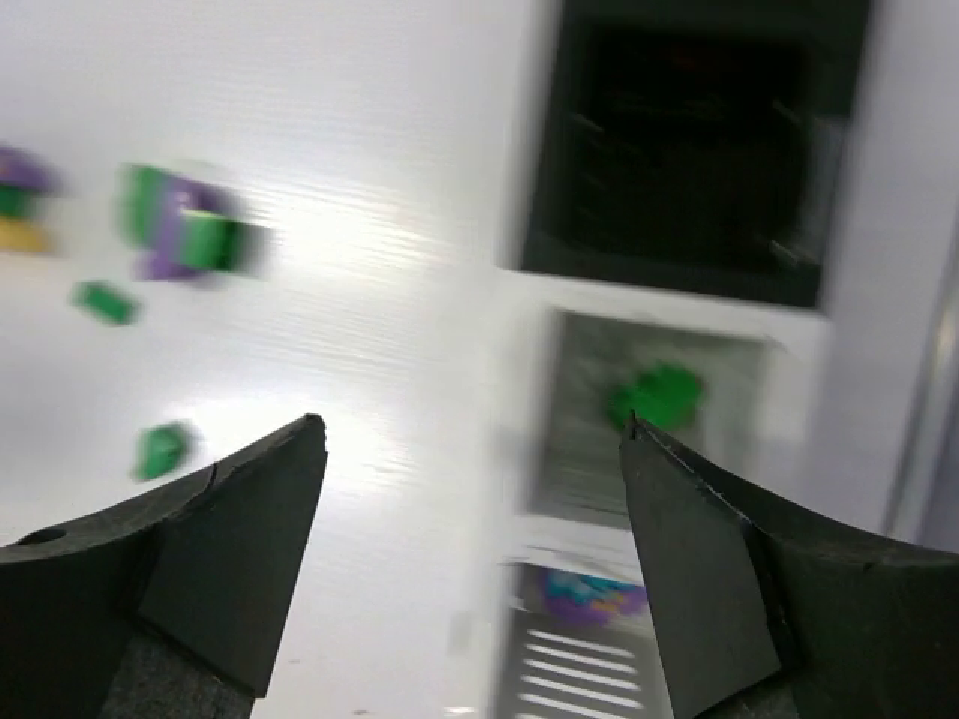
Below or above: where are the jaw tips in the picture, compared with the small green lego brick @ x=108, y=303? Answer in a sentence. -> In the picture, the jaw tips are below the small green lego brick @ x=108, y=303.
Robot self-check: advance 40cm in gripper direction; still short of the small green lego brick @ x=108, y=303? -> no
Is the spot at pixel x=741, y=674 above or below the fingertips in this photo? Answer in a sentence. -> In the photo, the spot at pixel x=741, y=674 is below the fingertips.
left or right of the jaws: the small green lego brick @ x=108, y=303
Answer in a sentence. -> With the gripper as reference, the small green lego brick @ x=108, y=303 sits to the left.
